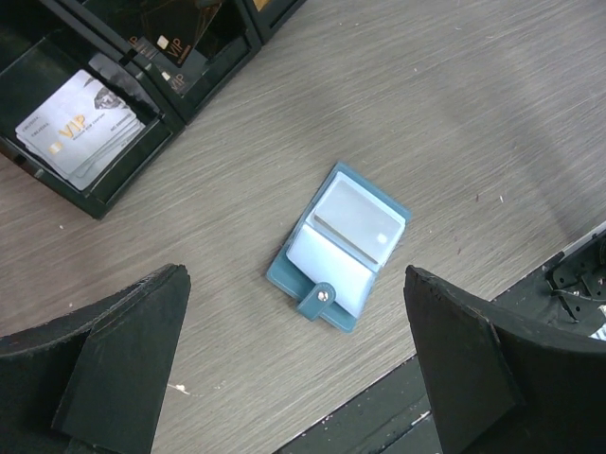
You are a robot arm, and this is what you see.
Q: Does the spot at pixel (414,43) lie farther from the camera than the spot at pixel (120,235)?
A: Yes.
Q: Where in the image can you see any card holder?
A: (341,248)
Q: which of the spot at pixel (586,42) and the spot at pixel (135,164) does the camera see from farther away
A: The spot at pixel (586,42), by depth.
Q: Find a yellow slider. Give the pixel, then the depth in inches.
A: I can't see the yellow slider here.
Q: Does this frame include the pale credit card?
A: Yes.
